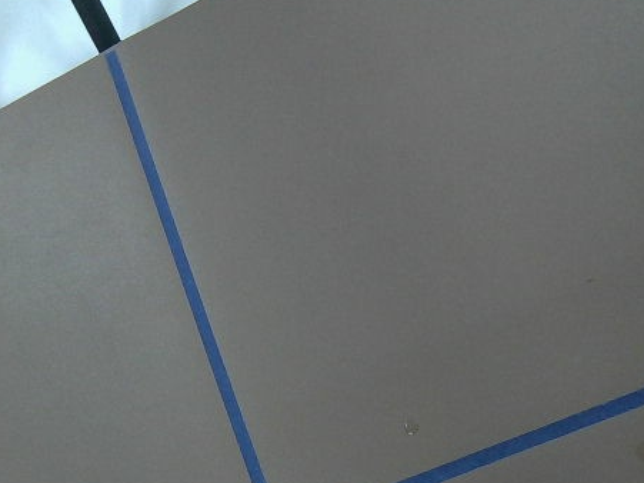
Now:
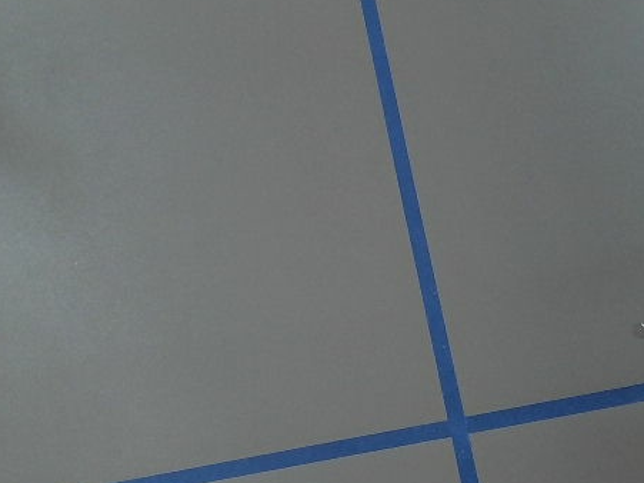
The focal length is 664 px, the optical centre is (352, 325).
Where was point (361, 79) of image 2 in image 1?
[155, 240]
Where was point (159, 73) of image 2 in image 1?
out of view
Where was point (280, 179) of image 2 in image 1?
[104, 343]
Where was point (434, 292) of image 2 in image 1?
[241, 421]
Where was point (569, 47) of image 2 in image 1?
[319, 179]
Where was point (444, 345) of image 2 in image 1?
[256, 466]
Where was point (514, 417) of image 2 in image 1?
out of view
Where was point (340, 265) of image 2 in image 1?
[163, 411]
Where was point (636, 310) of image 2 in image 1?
[405, 410]
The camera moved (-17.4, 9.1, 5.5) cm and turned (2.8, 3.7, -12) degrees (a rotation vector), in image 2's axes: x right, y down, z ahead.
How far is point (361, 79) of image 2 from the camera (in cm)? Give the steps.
Same point in image 1: (155, 240)
Lens distortion: small
Without the rotation = (155, 240) rotated by (-2.8, -3.7, 12) degrees = (128, 227)
Disparity in x = 128 − 361 = -233 px
Pixels from centre = 128 − 352 = -224 px
Depth = (focal length × move right − pixels from centre × move ahead) ÷ disparity = (664 × (-17.4) − (-224) × 5.5) ÷ (-233) = (-11553.6 − (-1232)) ÷ (-233) = -10321.6 ÷ (-233) = 44.3 cm
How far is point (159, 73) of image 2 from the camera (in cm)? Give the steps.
Same point in image 1: out of view, so can't triangulate
Depth ≈ 46.3 cm
